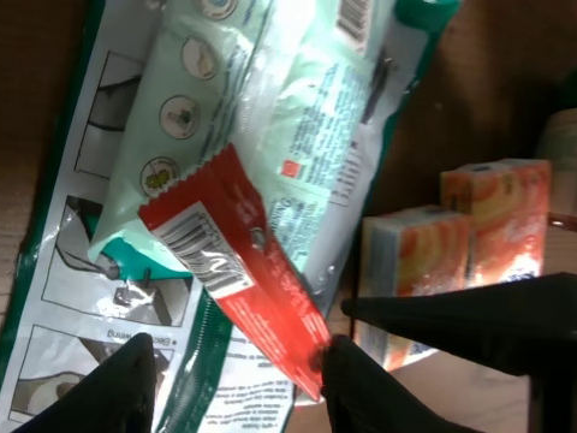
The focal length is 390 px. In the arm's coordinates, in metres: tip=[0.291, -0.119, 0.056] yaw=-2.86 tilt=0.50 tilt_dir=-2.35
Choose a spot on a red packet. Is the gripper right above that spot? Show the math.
Red packet: at (260, 279)
Spot straight below the gripper: (170, 279)
Gap right in the picture ~ 0.020 m
Gap up in the picture ~ 0.008 m
Picture right, in the arm's axes = (cos(yaw), sin(yaw)) = (cos(-2.86), sin(-2.86)) = (-0.961, -0.278)
Picture up, in the arm's axes = (-sin(yaw), cos(yaw)) = (0.278, -0.961)
Move = gap right * picture right + gap up * picture up = 0.020 * (-0.961, -0.278) + 0.008 * (0.278, -0.961) = (-0.017, -0.013) m
New position = tip + move = (0.291, -0.119) + (-0.017, -0.013) = (0.274, -0.132) m
Distance to move = sqrt((-0.017)**2 + (-0.013)**2) = 0.021 m
Lined up (within 0.02 m)? 0.021 >= 0.02, so no
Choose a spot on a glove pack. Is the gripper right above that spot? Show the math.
Glove pack: at (66, 302)
Spot straight below the gripper: (170, 279)
Gap right in the picture ~ -0.035 m
Gap up in the picture ~ -0.005 m
Picture right, in the arm's axes = (cos(yaw), sin(yaw)) = (cos(-2.86), sin(-2.86)) = (-0.961, -0.278)
Picture up, in the arm's axes = (-sin(yaw), cos(yaw)) = (0.278, -0.961)
Move = gap right * picture right + gap up * picture up = -0.035 * (-0.961, -0.278) + (-0.005) * (0.278, -0.961) = (0.032, 0.015) m
New position = tip + move = (0.291, -0.119) + (0.032, 0.015) = (0.323, -0.104) m
Distance to move = sqrt(0.032**2 + 0.015**2) = 0.035 m
Lined up (within 0.02 m)? 0.035 >= 0.02, so no
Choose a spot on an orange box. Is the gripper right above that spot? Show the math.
Orange box: at (462, 229)
Spot straight below the gripper: (170, 279)
Gap right in the picture ~ 0.139 m
Gap up in the picture ~ 0.009 m
Picture right, in the arm's axes = (cos(yaw), sin(yaw)) = (cos(-2.86), sin(-2.86)) = (-0.961, -0.278)
Picture up, in the arm's axes = (-sin(yaw), cos(yaw)) = (0.278, -0.961)
Move = gap right * picture right + gap up * picture up = 0.139 * (-0.961, -0.278) + 0.009 * (0.278, -0.961) = (-0.131, -0.047) m
New position = tip + move = (0.291, -0.119) + (-0.131, -0.047) = (0.160, -0.166) m
Distance to move = sqrt((-0.131)**2 + (-0.047)**2) = 0.139 m
Lined up (within 0.02 m)? 0.139 >= 0.02, so no
